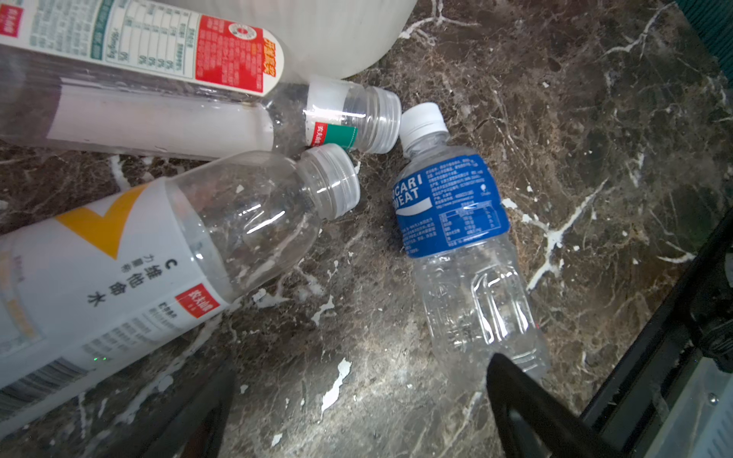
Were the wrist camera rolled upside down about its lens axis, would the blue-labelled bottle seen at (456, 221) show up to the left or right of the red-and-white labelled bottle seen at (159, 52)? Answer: Left
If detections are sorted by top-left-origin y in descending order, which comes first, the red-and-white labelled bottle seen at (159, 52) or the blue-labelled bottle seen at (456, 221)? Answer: The blue-labelled bottle
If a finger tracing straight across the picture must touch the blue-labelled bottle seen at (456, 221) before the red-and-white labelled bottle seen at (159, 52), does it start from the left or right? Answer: Right
